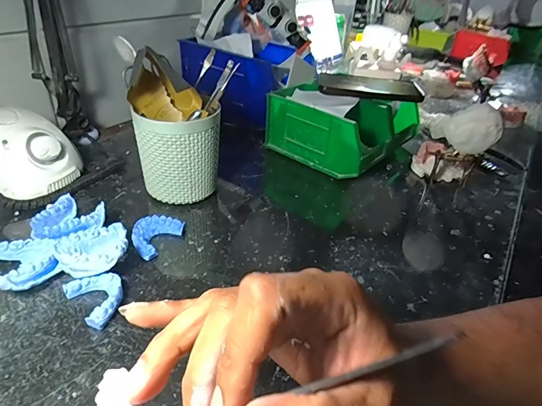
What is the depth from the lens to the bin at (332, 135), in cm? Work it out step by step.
Edges: (266, 102), (415, 136)
Physical span across the view ≈ 24.5 cm
Apparent span = √((415 - 266)² + (136 - 102)²) = 153 px
Focal length ≈ 370 px
Depth = focal length × physical span / apparent span = 370 × 24.5 / 153 = 59.2 cm
